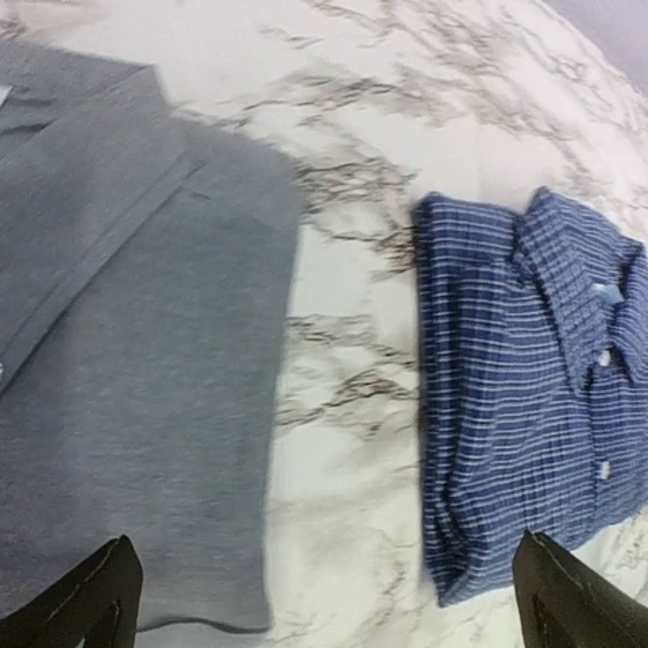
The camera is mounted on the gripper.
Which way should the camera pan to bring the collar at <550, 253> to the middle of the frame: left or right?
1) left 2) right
2) right
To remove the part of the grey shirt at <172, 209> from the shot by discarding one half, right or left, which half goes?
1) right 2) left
2) left
